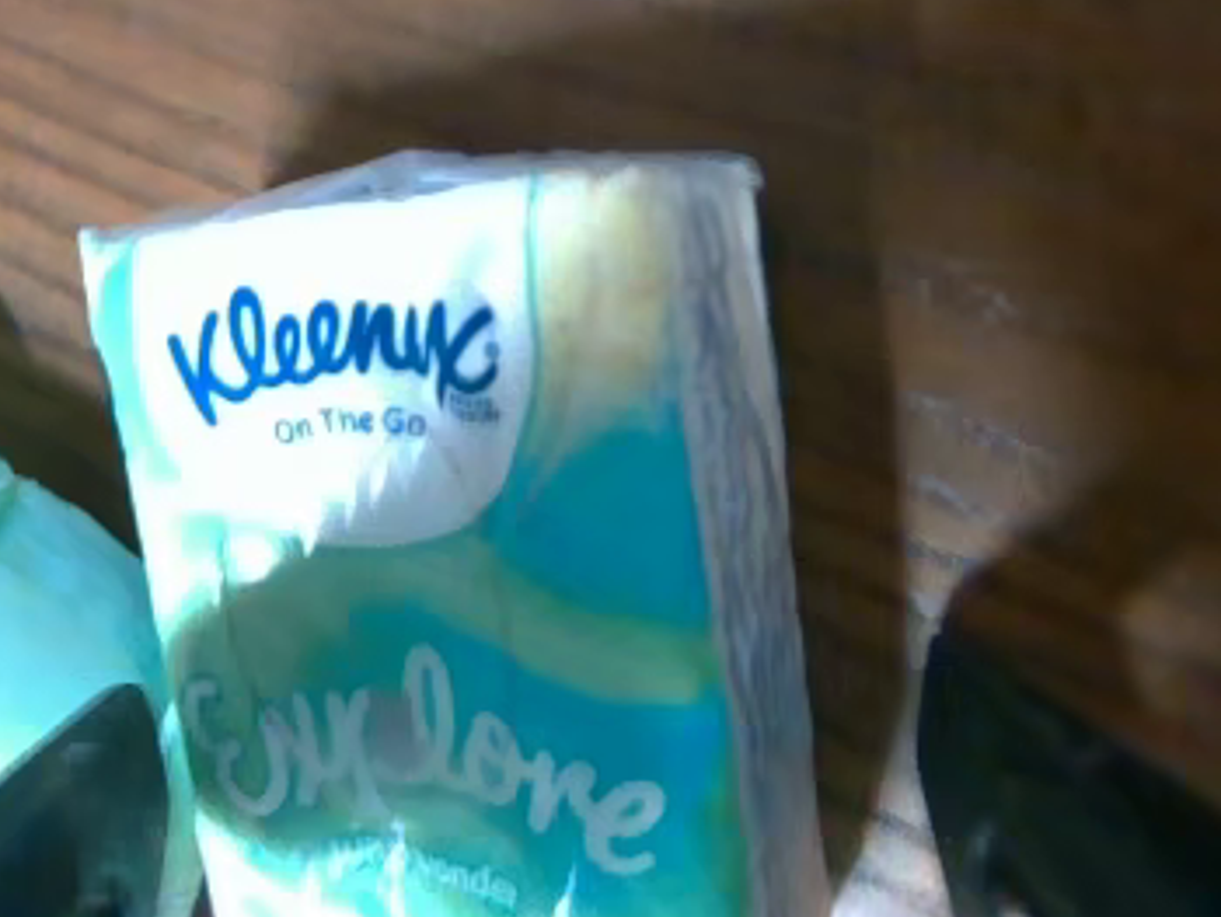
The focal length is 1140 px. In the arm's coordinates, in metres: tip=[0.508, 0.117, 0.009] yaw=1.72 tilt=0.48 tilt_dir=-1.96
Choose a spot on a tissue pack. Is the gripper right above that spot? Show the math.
Tissue pack: at (483, 559)
Spot straight below the gripper: (503, 758)
Gap right in the image: about 0.004 m
Gap up in the image: about 0.023 m
Image right, in the arm's axes = (cos(yaw), sin(yaw)) = (cos(1.72), sin(1.72)) = (-0.149, 0.989)
Image up, in the arm's axes = (-sin(yaw), cos(yaw)) = (-0.989, -0.149)
Move = gap right * image right + gap up * image up = 0.004 * (-0.149, 0.989) + 0.023 * (-0.989, -0.149) = (-0.023, 0.001) m
New position = tip + move = (0.508, 0.117) + (-0.023, 0.001) = (0.485, 0.118) m
Distance to move = sqrt((-0.023)^2 + 0.001^2) = 0.023 m
Lined up (within 0.02 m)? 0.023 >= 0.02, so no
